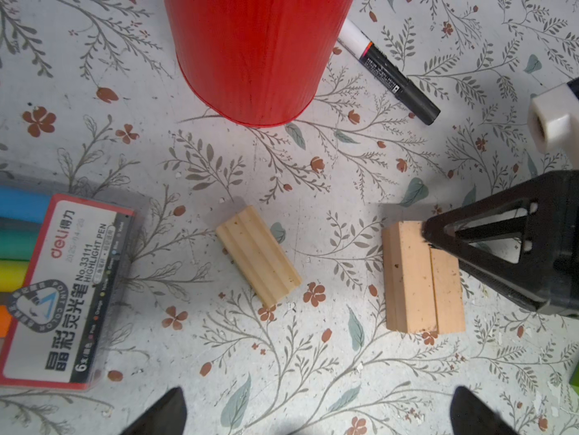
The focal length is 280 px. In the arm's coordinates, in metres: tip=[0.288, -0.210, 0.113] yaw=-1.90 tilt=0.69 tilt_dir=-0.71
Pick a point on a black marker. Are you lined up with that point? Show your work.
Black marker: pixel (354, 39)
Where the gripper would land if it went straight down: (271, 350)
Gap right in the picture ≈ 0.059 m
Gap up in the picture ≈ 0.227 m
Picture right, in the arm's axes = (cos(yaw), sin(yaw)) = (cos(-1.90), sin(-1.90)) = (-0.323, -0.946)
Picture up, in the arm's axes = (-sin(yaw), cos(yaw)) = (0.946, -0.323)
Move = gap right × picture right + gap up × picture up = 0.059 × (-0.323, -0.946) + 0.227 × (0.946, -0.323) = (0.196, -0.129) m
Goal = tip + move = (0.288, -0.210) + (0.196, -0.129) = (0.484, -0.339) m
Length of the move = √(0.196² + (-0.129)²) = 0.235 m
Lined up (within 0.02 m)? 0.235 ≥ 0.02, so no
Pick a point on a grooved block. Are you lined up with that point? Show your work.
Grooved block: pixel (247, 239)
Where the gripper would land if it went straight down: (271, 350)
Gap right in the picture ≈ -0.019 m
Gap up in the picture ≈ 0.068 m
Picture right, in the arm's axes = (cos(yaw), sin(yaw)) = (cos(-1.90), sin(-1.90)) = (-0.323, -0.946)
Picture up, in the arm's axes = (-sin(yaw), cos(yaw)) = (0.946, -0.323)
Move = gap right × picture right + gap up × picture up = -0.019 × (-0.323, -0.946) + 0.068 × (0.946, -0.323) = (0.070, -0.004) m
Goal = tip + move = (0.288, -0.210) + (0.070, -0.004) = (0.358, -0.214) m
Length of the move = √(0.070² + (-0.004)²) = 0.070 m
Lined up (within 0.02 m)? 0.070 ≥ 0.02, so no
